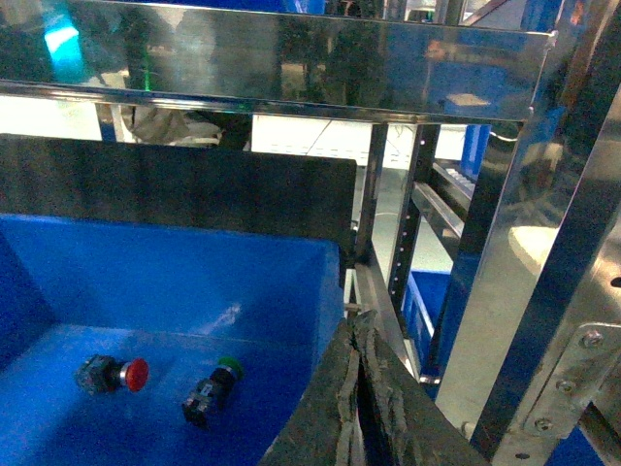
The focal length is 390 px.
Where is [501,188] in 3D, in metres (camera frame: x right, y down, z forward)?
(0.095, -0.027, 0.201)

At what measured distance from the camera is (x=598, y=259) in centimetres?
25.4

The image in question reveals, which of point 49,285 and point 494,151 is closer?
point 494,151

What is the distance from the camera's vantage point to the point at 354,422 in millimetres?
67

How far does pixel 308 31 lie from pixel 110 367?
0.448 meters

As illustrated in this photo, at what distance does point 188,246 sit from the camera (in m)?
0.501

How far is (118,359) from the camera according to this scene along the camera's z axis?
1.689 ft

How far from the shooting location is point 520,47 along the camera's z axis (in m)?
0.167

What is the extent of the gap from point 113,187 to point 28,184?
11.6 cm

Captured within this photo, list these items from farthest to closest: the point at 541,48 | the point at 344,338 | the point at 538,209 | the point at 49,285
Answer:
1. the point at 49,285
2. the point at 538,209
3. the point at 541,48
4. the point at 344,338

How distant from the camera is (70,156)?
0.493m

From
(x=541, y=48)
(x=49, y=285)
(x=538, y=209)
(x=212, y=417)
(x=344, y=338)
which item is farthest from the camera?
(x=49, y=285)

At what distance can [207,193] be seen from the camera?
493 millimetres

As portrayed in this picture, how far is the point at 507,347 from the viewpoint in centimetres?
25.1

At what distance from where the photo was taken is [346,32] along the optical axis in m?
0.166

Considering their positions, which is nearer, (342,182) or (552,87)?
(552,87)

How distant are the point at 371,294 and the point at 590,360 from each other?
2.004 feet

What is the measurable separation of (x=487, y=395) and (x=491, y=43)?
0.746ft

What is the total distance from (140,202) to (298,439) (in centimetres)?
50.4

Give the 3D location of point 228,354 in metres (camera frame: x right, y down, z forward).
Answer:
(-0.121, 0.156, 0.533)

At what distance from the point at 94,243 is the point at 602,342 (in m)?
0.552

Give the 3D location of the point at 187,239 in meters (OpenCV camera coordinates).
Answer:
(-0.165, -0.002, 0.497)
